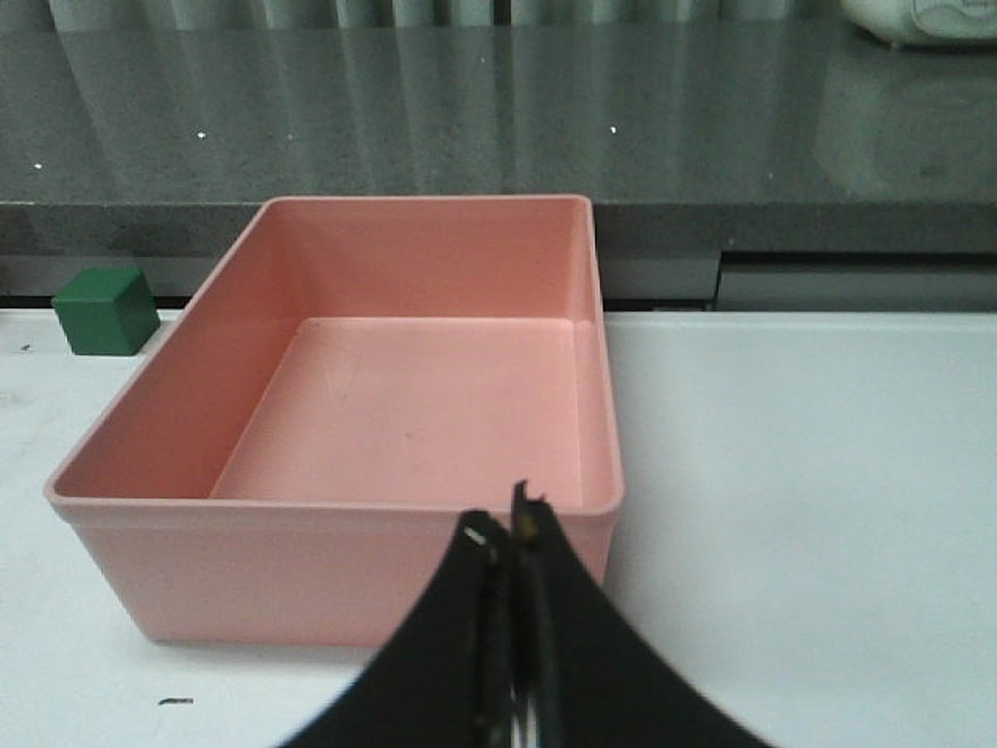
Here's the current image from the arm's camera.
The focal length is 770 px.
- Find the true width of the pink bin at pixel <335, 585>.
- roughly 23.9 centimetres
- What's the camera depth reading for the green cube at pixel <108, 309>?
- roughly 56.6 centimetres
